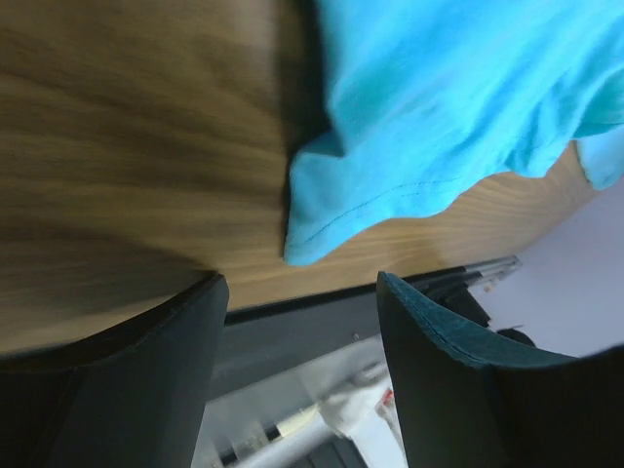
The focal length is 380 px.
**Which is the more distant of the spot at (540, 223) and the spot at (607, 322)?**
spot at (607, 322)

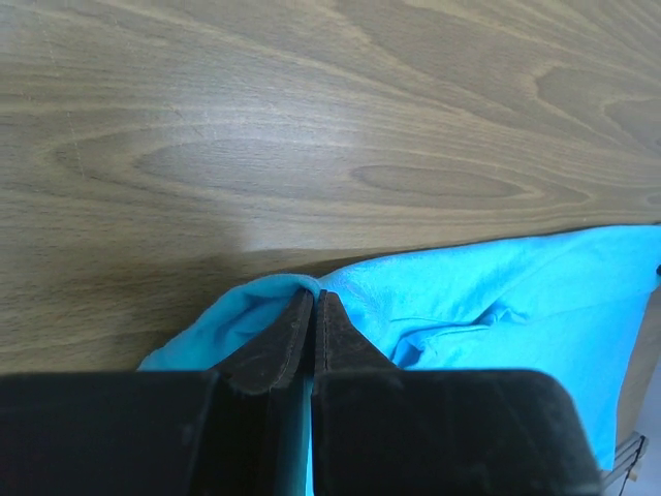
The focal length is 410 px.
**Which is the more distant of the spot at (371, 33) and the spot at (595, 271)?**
spot at (595, 271)

